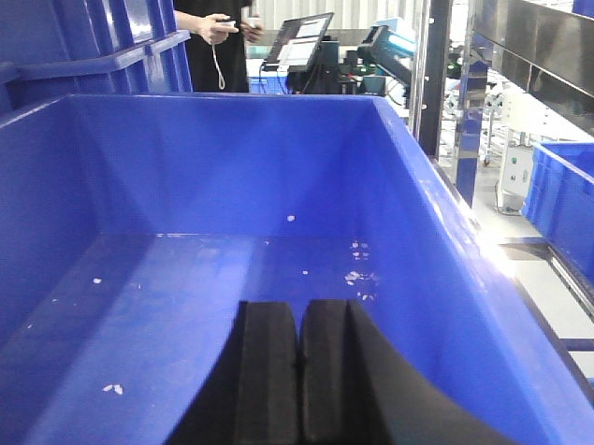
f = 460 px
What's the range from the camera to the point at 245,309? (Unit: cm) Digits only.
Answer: 11.2
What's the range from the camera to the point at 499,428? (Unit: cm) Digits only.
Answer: 17.3
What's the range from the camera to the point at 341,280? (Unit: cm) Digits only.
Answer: 47.6
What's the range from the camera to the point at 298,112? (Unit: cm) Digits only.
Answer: 49.3
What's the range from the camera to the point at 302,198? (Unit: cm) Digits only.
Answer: 53.5
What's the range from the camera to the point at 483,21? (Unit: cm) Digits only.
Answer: 75.2
